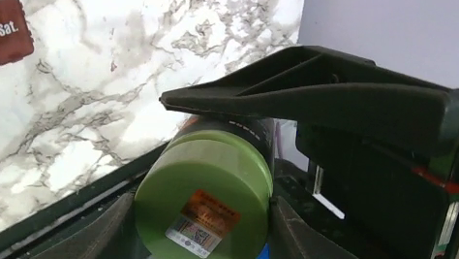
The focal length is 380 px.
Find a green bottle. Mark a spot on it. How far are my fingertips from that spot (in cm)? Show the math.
Where the fingertips would meet: at (205, 199), depth ≈ 14.9 cm
Green bottle: at (202, 197), depth ≈ 12.7 cm
Ahead = object depth - fingertip depth = 12.7 - 14.9 = -2.2 cm
Right of the fingertips ≈ 0.0 cm
Down from the fingertips ≈ -0.3 cm
Total distance = √(ahead² + right² + down²) = √((-2.2)² + 0.0² + (-0.3)²) = 2.2 cm
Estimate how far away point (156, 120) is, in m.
0.421
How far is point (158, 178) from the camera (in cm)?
12.7
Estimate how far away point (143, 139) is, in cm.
41.5
